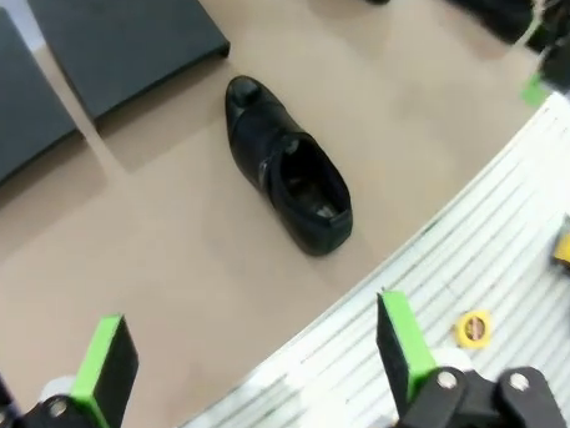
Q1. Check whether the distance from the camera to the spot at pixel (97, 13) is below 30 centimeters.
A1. Nope

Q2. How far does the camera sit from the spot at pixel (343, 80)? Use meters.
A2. About 0.658 meters

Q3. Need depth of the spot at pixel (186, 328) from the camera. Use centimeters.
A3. About 52.6 centimeters

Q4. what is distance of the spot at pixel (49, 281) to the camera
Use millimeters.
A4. About 525 millimeters

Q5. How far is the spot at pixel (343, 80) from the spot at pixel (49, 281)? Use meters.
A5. About 0.504 meters

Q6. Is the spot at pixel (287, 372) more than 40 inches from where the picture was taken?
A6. Nope

